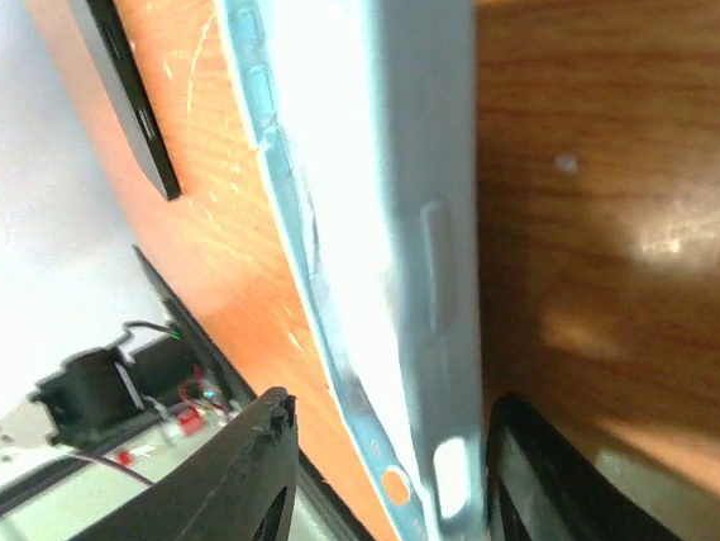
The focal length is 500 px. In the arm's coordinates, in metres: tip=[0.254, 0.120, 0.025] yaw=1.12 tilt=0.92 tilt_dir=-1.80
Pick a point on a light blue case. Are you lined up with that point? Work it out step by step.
Light blue case: pixel (329, 122)
Where the gripper would land if it went straight down: (468, 358)
Offset right in the image ≈ -0.030 m
Offset up in the image ≈ 0.046 m
Image right, in the arm's axes = (cos(yaw), sin(yaw)) = (cos(1.12), sin(1.12)) = (0.436, 0.900)
Image up, in the arm's axes = (-sin(yaw), cos(yaw)) = (-0.900, 0.436)
Move = offset right × image right + offset up × image up = -0.030 × (0.436, 0.900) + 0.046 × (-0.900, 0.436) = (-0.054, -0.007) m
Target = tip + move = (0.254, 0.120) + (-0.054, -0.007) = (0.200, 0.113) m
Distance to move = √((-0.054)² + (-0.007)²) = 0.054 m
Lined up (within 0.02 m)? 0.054 ≥ 0.02, so no
